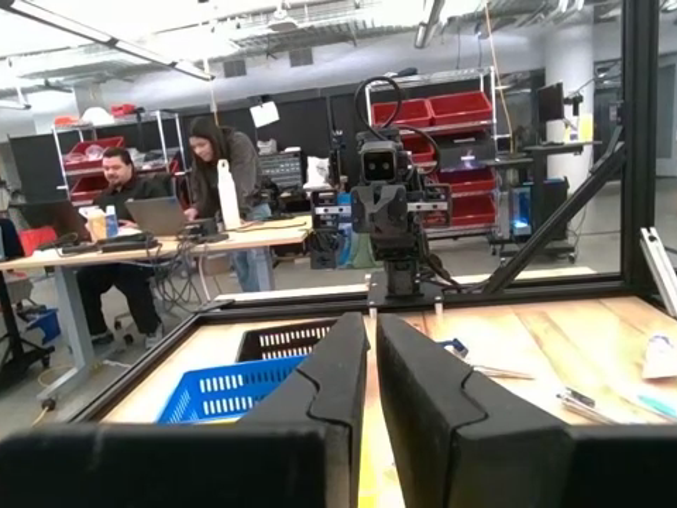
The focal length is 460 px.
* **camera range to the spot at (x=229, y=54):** 4.37 m
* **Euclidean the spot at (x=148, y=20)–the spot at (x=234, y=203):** 2.36 m
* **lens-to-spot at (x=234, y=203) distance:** 2.25 m
